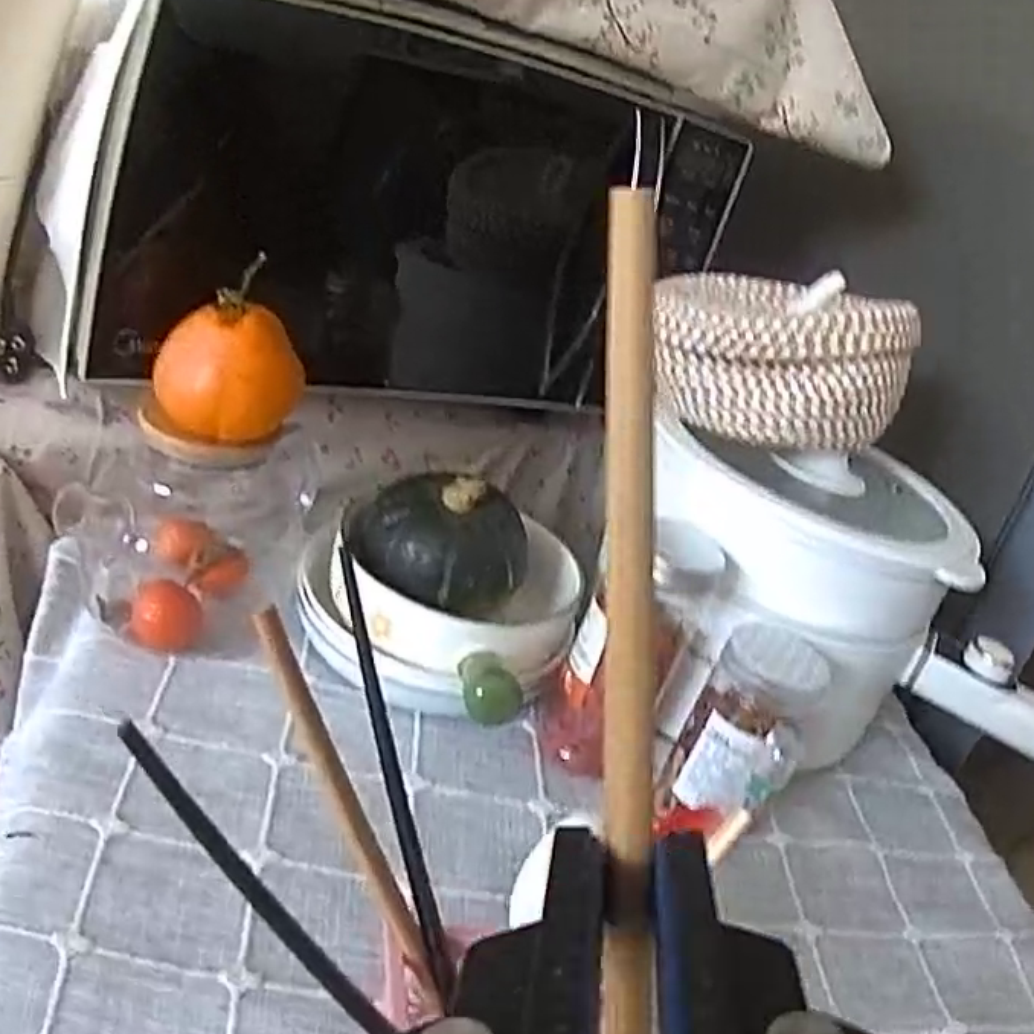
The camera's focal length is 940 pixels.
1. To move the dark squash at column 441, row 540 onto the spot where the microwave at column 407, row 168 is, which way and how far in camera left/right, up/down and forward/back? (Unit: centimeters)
left by 3.1 centimetres, up by 23.0 centimetres, forward by 0.4 centimetres
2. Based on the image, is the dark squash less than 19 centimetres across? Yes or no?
yes
